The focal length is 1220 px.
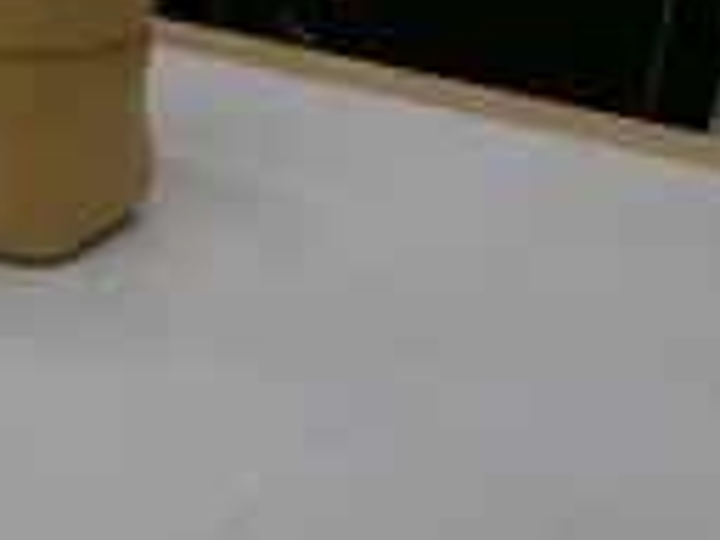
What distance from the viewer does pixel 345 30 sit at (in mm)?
2067

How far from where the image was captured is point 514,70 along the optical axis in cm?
184.7

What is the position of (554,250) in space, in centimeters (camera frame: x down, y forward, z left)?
(-0.5, 36.8, -5.6)

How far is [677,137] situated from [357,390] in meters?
0.28

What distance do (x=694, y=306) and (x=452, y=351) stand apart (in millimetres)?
77

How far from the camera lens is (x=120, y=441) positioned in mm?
255

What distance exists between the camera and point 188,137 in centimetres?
42.6

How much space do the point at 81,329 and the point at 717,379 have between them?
0.510 ft

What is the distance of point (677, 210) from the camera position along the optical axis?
40.3 centimetres

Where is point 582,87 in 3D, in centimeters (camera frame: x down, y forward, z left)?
(-25.2, 181.4, -30.8)

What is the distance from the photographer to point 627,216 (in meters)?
0.40

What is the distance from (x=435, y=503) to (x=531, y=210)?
0.537 ft

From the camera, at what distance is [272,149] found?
422 mm

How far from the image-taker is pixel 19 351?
28.5cm

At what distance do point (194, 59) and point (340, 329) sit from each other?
0.23 meters

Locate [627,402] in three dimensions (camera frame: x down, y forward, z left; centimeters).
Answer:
(3.1, 29.1, -6.2)

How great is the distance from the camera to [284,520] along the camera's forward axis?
0.778ft

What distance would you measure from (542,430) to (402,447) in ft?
0.11
